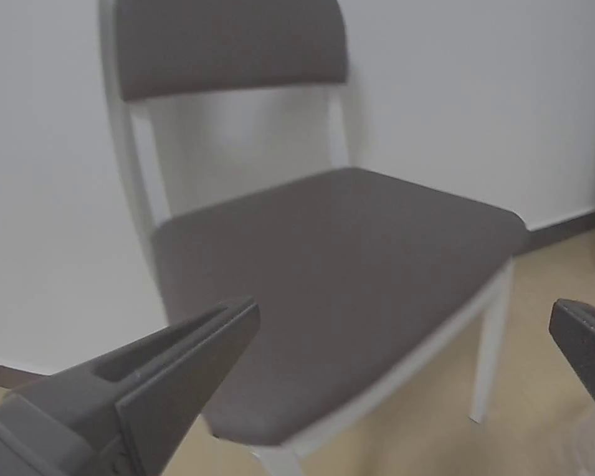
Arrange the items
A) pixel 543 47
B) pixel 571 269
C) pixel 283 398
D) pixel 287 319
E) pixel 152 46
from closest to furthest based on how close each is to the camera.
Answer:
pixel 283 398 < pixel 287 319 < pixel 152 46 < pixel 543 47 < pixel 571 269

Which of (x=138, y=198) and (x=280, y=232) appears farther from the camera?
(x=138, y=198)

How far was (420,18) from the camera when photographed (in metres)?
0.573

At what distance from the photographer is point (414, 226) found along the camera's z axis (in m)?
0.365

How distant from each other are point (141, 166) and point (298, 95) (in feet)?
1.193

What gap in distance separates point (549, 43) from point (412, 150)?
514 mm

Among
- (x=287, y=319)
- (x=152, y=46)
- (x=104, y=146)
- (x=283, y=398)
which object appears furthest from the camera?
(x=104, y=146)

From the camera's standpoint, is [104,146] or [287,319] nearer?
[287,319]

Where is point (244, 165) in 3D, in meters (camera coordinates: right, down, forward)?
(-0.123, -0.158, 0.734)

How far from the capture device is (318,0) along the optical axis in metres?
0.466

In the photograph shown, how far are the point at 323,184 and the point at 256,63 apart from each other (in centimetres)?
22.0

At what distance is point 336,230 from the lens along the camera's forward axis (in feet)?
1.280

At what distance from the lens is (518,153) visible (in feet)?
2.404

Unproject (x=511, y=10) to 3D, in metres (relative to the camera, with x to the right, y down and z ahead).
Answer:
(0.515, -0.557, 0.542)

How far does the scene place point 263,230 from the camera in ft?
1.362

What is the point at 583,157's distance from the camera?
73.9 cm

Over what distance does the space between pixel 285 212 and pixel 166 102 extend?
412 mm

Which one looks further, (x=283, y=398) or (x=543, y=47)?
(x=543, y=47)

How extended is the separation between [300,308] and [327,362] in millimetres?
63

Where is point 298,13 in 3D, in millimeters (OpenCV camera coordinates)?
(-19, -365, 458)

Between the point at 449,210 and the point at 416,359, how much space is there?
0.194 metres

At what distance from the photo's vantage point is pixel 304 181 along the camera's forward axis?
54.3 centimetres

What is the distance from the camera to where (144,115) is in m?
0.437
